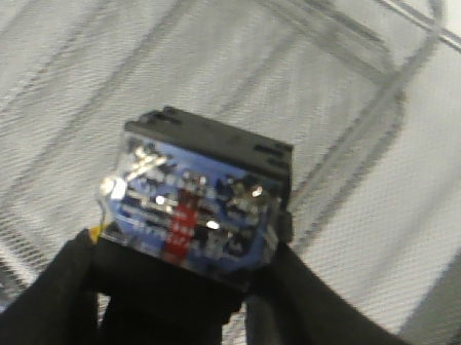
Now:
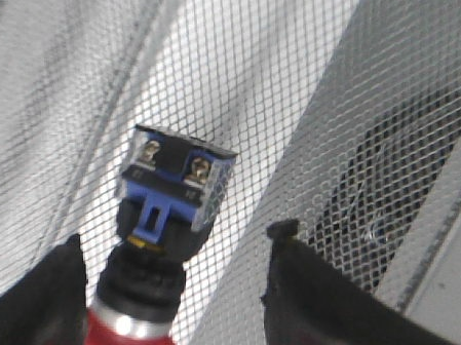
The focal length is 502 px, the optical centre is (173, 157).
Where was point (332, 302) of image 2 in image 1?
on the gripper
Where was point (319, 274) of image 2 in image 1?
on the gripper
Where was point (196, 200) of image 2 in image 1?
moved
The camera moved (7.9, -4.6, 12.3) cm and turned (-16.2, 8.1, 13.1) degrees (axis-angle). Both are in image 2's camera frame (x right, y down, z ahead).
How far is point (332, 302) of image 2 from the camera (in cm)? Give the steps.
In image 1: it moves with the camera, so can't triangulate
Depth by eye: about 8.3 cm
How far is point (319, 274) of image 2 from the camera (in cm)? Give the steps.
In image 1: it moves with the camera, so can't triangulate
Depth by eye: about 9.2 cm
